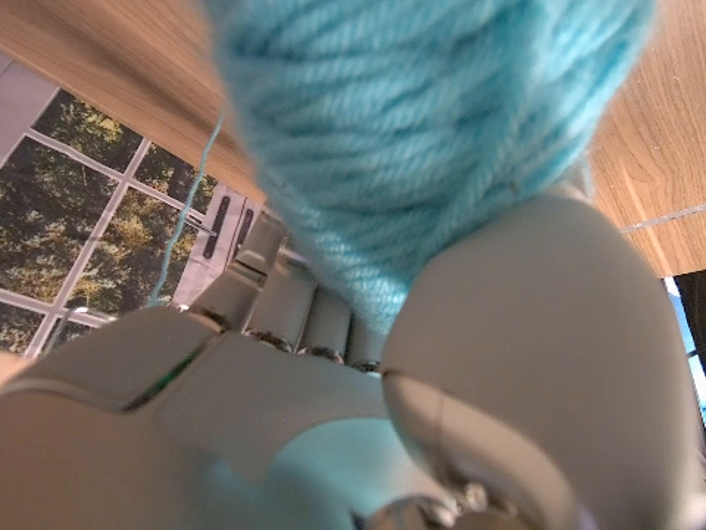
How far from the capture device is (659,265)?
634 mm

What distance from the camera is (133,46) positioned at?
0.419 metres

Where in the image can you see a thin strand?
(187,206)

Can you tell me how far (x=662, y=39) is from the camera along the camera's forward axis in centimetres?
32.6

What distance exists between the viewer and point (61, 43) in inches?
16.96

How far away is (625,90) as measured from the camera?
1.216ft

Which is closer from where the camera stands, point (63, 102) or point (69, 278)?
point (69, 278)

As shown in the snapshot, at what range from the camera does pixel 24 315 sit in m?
0.396

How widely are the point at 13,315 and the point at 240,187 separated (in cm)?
34.9

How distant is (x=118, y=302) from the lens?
1.502ft

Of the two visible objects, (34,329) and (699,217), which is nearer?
(34,329)

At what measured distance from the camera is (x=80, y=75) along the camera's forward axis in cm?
46.6

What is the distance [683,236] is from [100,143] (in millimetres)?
960

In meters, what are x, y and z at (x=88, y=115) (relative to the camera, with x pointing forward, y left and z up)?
(0.506, 0.393, 0.205)

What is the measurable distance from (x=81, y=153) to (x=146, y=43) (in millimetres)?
185

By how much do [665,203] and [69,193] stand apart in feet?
2.873

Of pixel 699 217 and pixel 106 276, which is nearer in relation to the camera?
pixel 106 276

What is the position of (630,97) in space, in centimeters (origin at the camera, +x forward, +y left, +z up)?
(37.8, -32.3, 17.9)
